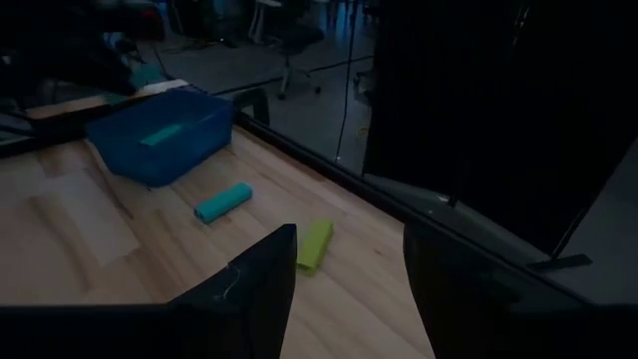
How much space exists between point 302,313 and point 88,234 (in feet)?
0.858

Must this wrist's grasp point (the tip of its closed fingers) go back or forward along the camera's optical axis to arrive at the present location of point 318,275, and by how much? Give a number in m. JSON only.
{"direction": "forward", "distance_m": 0.229}

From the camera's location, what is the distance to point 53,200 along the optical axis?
406 millimetres

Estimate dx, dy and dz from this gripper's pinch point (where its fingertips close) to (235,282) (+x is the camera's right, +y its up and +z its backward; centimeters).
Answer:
(-2.8, -0.2, 4.4)

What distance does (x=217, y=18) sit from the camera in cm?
428.2

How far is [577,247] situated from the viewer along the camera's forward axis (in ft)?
5.242

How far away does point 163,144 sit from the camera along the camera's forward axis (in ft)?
1.393

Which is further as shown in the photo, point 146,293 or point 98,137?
point 98,137

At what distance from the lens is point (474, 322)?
0.067 metres

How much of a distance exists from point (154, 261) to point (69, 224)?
12.7 cm

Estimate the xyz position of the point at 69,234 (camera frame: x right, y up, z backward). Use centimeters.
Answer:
(-28.4, -6.1, -36.1)

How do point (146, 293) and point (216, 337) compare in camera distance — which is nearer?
point (216, 337)

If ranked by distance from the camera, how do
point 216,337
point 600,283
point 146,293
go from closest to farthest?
point 216,337, point 146,293, point 600,283

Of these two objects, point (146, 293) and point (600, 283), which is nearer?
point (146, 293)

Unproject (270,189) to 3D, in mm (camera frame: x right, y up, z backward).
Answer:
(-72, -12, -456)

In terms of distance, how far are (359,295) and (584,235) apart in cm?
191.0

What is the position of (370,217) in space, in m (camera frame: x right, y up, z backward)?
(0.063, -0.048, -0.421)

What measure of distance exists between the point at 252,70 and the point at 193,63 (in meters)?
0.673

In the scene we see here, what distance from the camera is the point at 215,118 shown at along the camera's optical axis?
501mm

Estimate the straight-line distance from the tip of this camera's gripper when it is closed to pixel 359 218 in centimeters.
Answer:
31.2

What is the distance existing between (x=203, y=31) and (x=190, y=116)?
4.451 meters

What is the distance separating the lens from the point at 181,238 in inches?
14.50

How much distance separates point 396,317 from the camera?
304 mm

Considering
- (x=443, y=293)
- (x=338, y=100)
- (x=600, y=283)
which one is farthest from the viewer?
(x=338, y=100)

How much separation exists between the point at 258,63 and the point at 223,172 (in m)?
3.601

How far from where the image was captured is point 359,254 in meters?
0.367

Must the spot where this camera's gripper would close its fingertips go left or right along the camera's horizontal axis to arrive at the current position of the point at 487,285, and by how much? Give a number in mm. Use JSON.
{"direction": "right", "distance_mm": 23}
